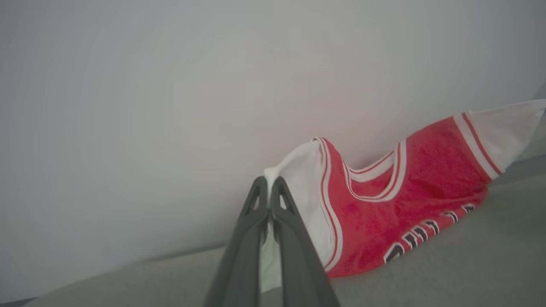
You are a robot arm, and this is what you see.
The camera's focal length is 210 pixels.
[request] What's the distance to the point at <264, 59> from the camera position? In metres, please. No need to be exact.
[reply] 0.24
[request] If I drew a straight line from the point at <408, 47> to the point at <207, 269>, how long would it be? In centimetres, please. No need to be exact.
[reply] 35
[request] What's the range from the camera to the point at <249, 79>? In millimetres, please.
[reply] 257
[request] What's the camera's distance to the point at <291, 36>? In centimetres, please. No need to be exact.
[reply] 23
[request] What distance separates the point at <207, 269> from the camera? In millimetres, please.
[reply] 215
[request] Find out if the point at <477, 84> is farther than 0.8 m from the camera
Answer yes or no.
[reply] no
